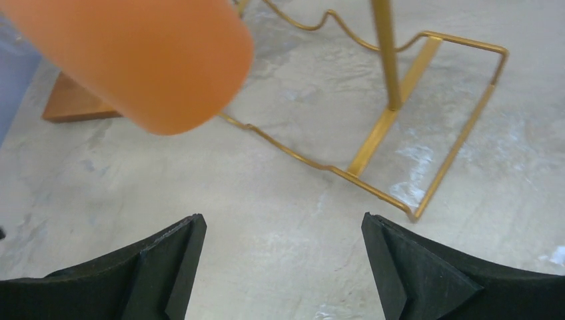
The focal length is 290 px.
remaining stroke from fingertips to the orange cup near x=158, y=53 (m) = 0.03
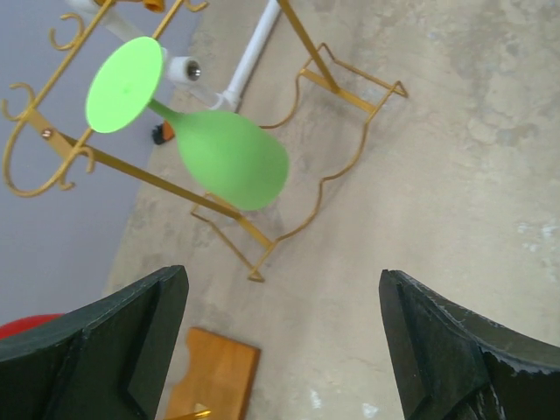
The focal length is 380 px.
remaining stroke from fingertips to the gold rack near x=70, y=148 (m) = 0.14
